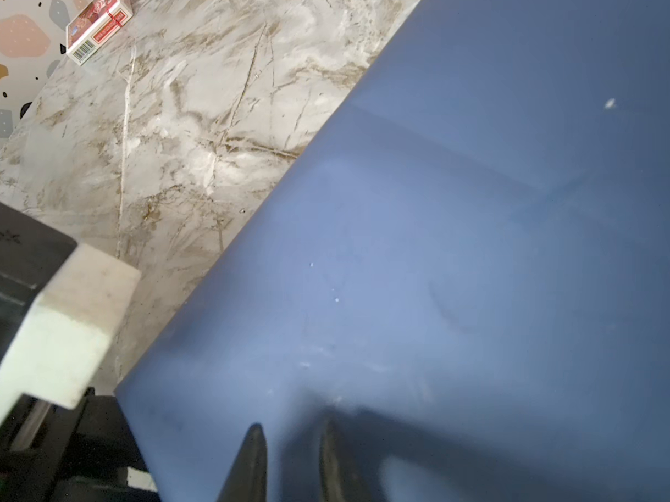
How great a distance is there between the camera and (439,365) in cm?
9.4

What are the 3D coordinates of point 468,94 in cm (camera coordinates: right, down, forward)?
(3.8, -4.3, 11.2)

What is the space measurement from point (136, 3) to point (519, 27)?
45.2 centimetres

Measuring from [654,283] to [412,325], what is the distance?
0.049 metres

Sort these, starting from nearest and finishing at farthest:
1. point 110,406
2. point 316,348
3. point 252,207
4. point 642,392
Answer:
1. point 642,392
2. point 316,348
3. point 110,406
4. point 252,207

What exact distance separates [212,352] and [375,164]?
3.08 inches

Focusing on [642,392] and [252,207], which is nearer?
[642,392]

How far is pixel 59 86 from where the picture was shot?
1.334ft

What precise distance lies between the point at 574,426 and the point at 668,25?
93 millimetres

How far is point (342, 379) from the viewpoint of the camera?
0.102 m

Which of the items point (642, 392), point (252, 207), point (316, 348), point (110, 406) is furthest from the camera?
point (252, 207)

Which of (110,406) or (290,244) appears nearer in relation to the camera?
(290,244)

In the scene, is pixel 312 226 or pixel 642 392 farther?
pixel 312 226

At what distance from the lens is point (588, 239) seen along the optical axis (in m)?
0.089

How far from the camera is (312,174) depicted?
4.95 inches

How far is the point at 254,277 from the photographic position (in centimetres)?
12.3

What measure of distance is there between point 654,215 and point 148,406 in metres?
0.149

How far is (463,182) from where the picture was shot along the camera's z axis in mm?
104

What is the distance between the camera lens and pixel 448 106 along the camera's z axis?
0.113 m

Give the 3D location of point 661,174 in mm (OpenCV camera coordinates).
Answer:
(69, -16, 88)

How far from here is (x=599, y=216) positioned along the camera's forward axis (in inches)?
3.53

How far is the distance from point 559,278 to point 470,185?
2.9cm

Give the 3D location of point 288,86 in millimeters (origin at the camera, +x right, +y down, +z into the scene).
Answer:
(-34, -109, 254)
